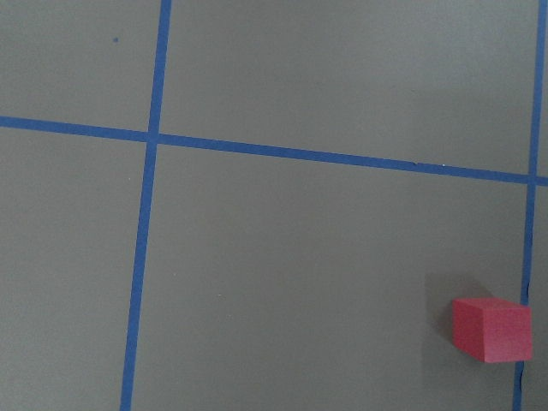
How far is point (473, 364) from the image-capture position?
1.362 feet

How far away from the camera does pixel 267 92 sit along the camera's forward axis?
15.61 inches

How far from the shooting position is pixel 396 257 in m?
0.408

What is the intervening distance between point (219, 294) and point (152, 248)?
3.05 inches

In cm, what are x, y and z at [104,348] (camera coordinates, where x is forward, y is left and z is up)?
(37.2, 15.9, -13.3)

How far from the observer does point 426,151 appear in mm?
415

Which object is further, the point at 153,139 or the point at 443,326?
the point at 443,326

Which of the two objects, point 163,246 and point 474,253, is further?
point 474,253

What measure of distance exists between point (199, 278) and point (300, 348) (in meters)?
0.121

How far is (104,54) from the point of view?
37.9 cm

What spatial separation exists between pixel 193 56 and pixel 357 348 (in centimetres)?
33.2

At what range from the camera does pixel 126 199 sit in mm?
378

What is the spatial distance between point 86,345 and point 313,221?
0.245 meters

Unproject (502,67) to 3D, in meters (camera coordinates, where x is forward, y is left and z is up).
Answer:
(0.427, -0.246, 0.151)

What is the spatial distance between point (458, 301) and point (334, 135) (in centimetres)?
21.1

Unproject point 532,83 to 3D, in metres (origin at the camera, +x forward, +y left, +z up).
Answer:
(0.431, -0.281, 0.135)

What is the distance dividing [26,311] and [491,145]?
1.615 ft

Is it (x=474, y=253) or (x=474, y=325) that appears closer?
(x=474, y=325)

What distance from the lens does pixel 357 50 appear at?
408mm

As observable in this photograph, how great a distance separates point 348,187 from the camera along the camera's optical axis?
40.4 cm

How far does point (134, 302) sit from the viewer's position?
0.377m
